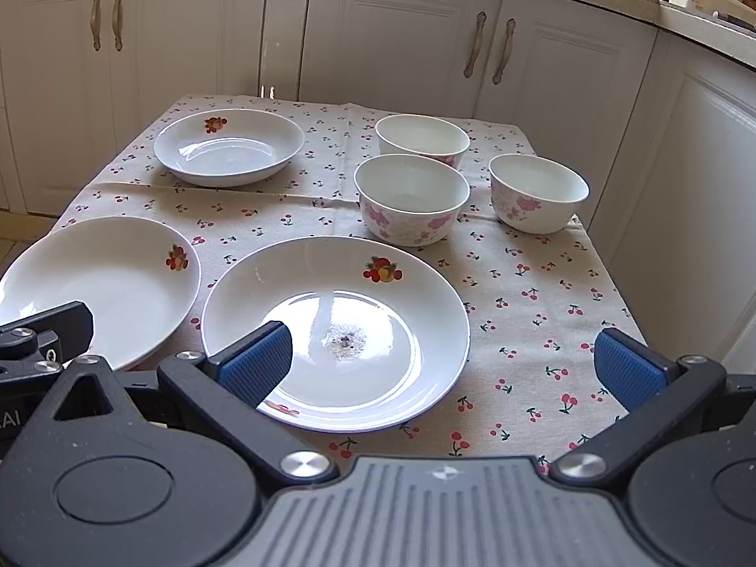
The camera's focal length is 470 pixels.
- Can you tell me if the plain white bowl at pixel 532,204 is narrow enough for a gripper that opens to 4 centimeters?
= No.
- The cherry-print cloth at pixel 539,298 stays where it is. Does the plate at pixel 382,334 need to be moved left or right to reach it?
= right
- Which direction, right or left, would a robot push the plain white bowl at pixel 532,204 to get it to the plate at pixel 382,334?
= left
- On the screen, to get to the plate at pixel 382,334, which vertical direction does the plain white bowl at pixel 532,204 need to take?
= down
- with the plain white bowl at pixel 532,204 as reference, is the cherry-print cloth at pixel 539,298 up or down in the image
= down
